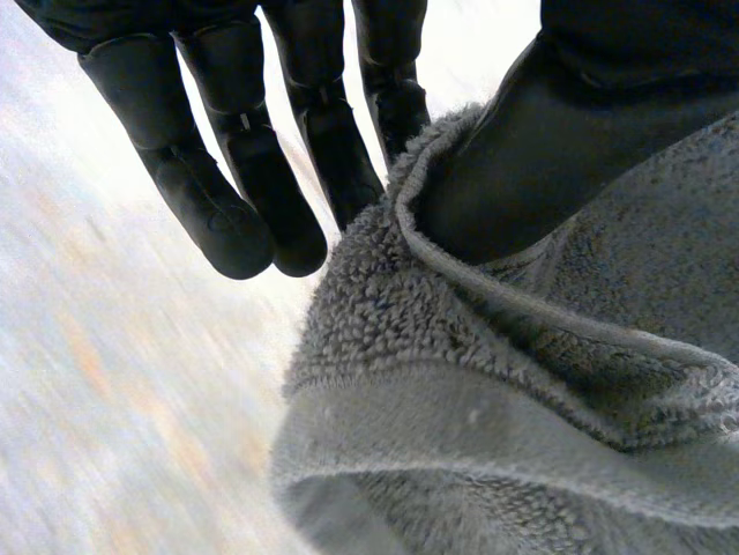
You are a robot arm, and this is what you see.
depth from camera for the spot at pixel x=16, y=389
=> 46.6 centimeters
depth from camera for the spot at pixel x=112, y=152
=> 55.5 centimeters
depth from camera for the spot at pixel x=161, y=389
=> 48.8 centimeters
